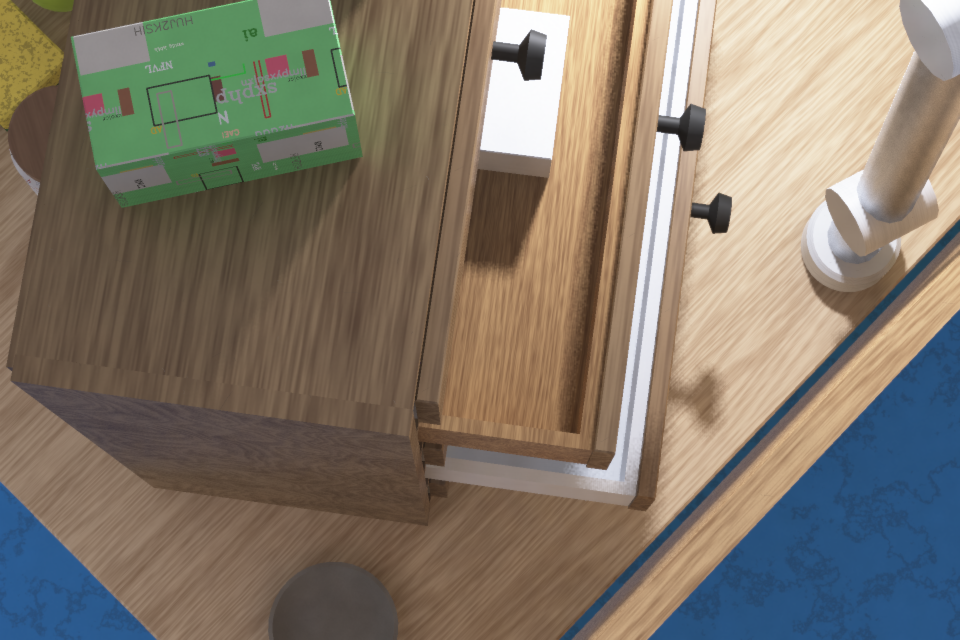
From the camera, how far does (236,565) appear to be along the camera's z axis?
1.478 metres

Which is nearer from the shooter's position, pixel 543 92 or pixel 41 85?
pixel 543 92

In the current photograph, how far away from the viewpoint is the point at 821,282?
151.3 cm

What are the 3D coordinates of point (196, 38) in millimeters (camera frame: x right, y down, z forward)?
(-133, -133, 980)

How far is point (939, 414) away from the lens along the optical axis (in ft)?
7.626

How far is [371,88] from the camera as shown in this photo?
3.454 ft

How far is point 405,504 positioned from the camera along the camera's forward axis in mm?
1353

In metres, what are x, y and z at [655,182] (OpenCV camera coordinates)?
(0.120, -0.094, 1.421)

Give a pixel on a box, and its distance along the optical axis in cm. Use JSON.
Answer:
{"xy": [215, 98], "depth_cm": 97.4}

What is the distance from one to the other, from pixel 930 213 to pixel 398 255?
1.591 ft

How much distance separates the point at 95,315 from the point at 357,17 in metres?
0.201

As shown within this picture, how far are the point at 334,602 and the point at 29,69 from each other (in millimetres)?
446

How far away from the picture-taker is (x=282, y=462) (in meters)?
1.211

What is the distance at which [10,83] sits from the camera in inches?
59.60

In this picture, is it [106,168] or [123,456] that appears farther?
[123,456]

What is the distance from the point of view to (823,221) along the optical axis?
149.2 cm

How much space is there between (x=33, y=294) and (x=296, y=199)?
0.138 meters

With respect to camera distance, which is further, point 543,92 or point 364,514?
point 364,514
